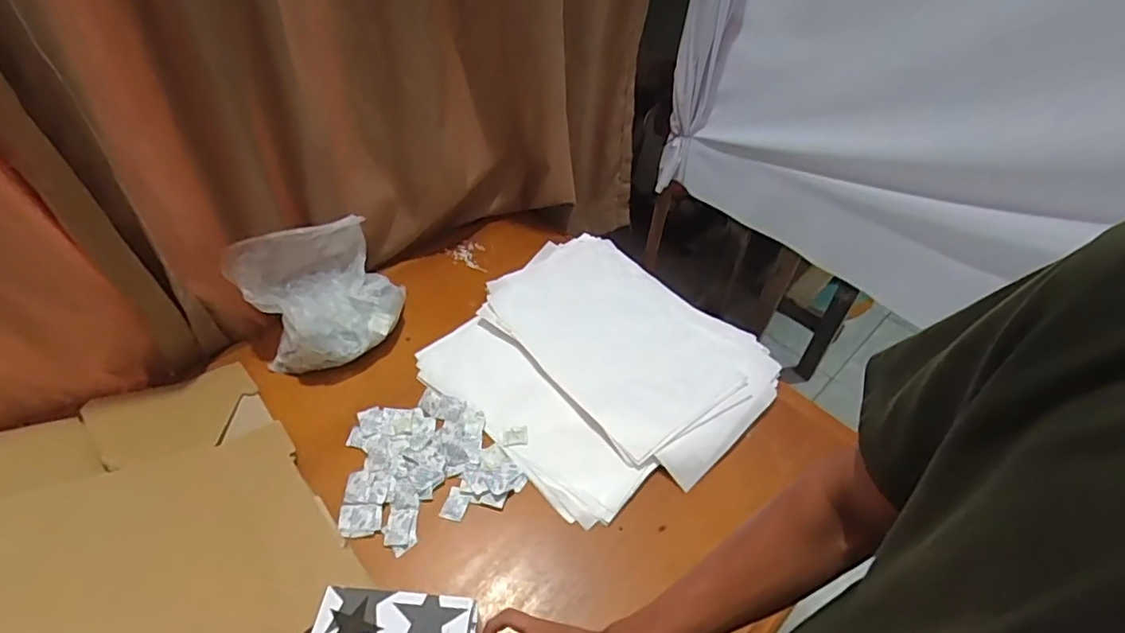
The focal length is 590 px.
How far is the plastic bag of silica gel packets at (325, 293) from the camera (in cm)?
82.9
